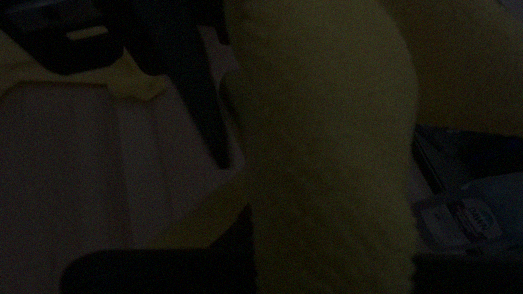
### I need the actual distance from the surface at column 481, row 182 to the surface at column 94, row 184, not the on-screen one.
It's about 52.0 cm.

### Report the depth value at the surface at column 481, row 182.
It's roughly 39.0 cm from the lens.

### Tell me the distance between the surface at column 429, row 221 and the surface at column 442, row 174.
Best guess: 15.6 cm.

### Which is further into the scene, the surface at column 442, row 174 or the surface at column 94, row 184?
I think the surface at column 442, row 174.

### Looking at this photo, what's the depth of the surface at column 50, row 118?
31.0 cm from the camera.

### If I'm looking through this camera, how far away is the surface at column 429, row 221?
Looks like 43.8 cm.

